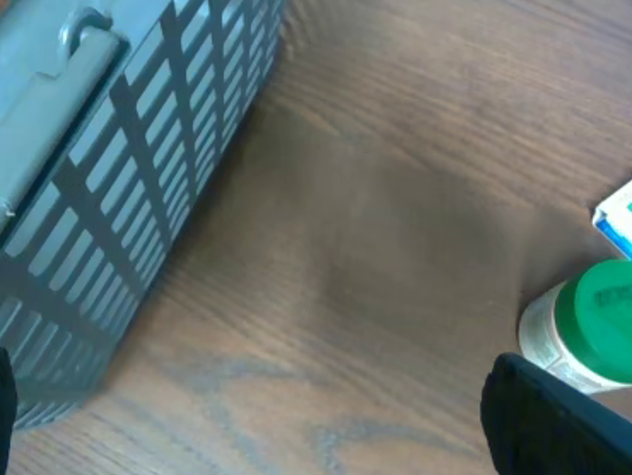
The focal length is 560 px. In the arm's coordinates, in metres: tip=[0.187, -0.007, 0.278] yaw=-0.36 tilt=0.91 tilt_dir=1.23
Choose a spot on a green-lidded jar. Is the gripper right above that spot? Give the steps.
Green-lidded jar: at (608, 330)
Spot straight below the gripper: (253, 440)
Error right in the picture ≈ 0.192 m
Error up in the picture ≈ 0.053 m
Picture right, in the arm's axes = (cos(yaw), sin(yaw)) = (cos(-0.36), sin(-0.36)) = (0.936, -0.352)
Picture up, in the arm's axes = (-sin(yaw), cos(yaw)) = (0.352, 0.936)
Move = error right × picture right + error up × picture up = 0.192 × (0.936, -0.352) + 0.053 × (0.352, 0.936) = (0.198, -0.018) m
New position = tip + move = (0.187, -0.007) + (0.198, -0.018) = (0.385, -0.025) m
Distance to move = √(0.198² + (-0.018)²) = 0.199 m
Lined up (within 0.02 m)? 0.199 ≥ 0.02, so no
